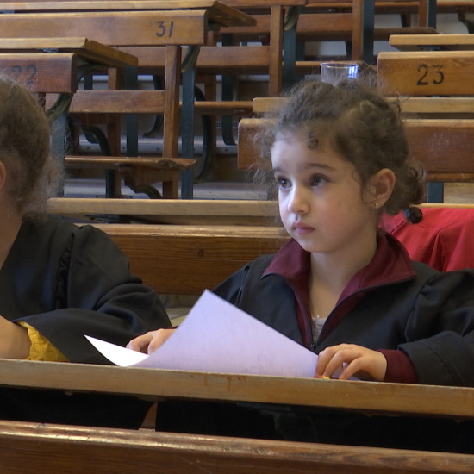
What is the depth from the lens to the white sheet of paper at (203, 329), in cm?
243.6
